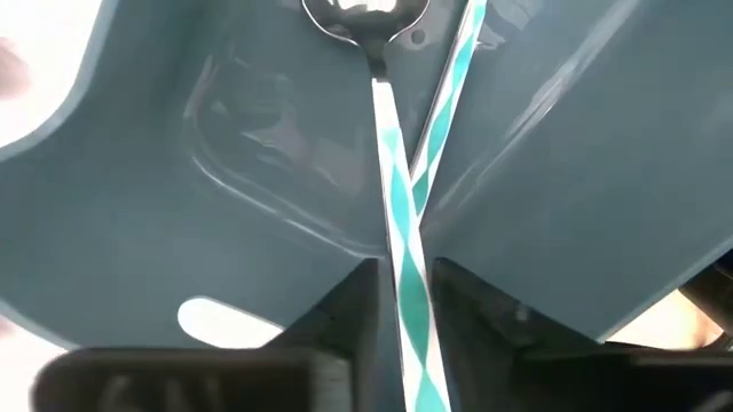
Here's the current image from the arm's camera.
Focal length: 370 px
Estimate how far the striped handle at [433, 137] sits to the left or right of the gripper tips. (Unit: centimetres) right: 1.5 cm
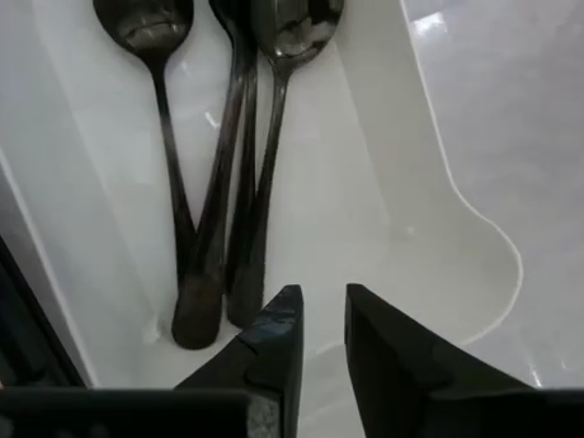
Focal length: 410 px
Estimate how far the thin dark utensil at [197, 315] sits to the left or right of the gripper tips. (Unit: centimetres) left: 4.8 cm
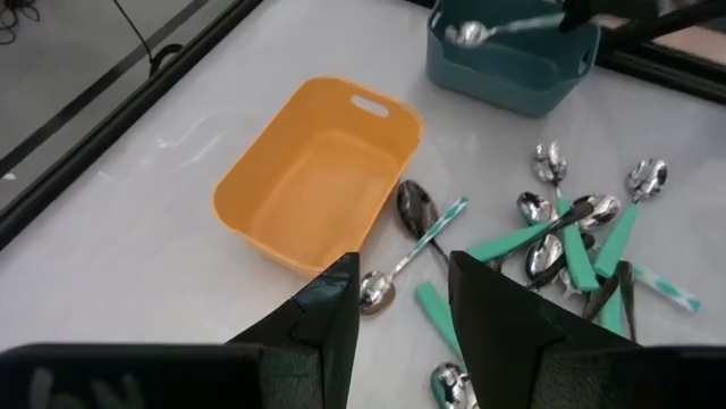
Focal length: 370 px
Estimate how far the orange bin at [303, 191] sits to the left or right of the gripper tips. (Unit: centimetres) left: 8.3 cm
